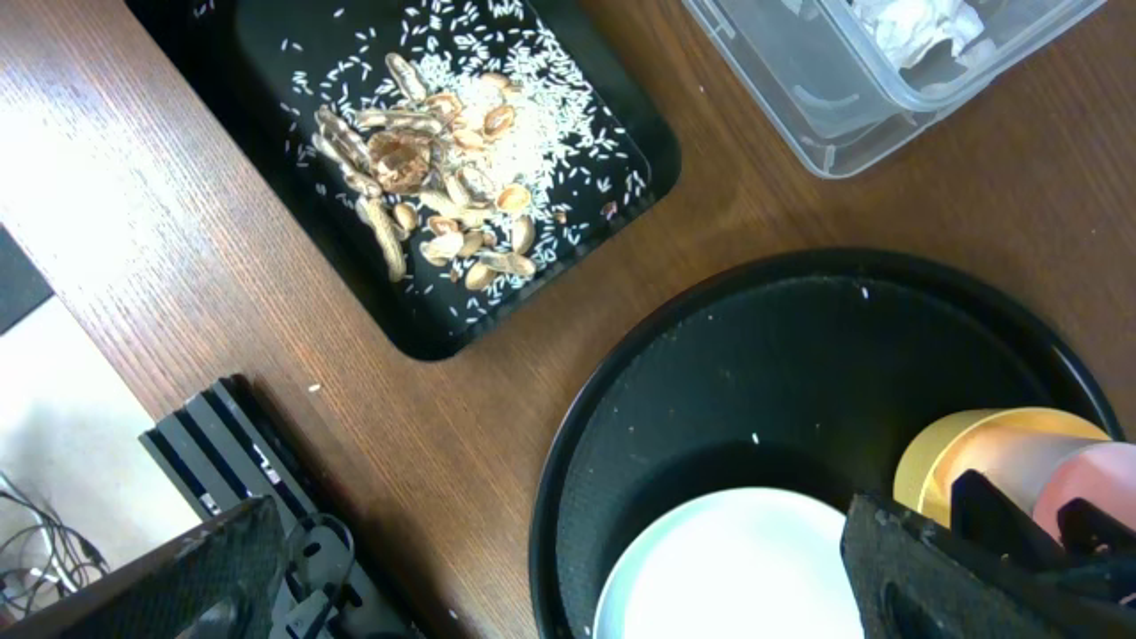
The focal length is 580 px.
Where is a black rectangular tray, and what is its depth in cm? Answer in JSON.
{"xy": [238, 43], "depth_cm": 33.8}
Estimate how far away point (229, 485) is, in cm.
33.9
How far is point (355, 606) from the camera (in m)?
0.33
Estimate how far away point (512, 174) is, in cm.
34.2
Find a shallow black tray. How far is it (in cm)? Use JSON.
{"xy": [774, 384], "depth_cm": 35.4}
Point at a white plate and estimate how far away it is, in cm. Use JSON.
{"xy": [728, 574], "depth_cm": 35.8}
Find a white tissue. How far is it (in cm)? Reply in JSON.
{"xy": [920, 29], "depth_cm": 31.8}
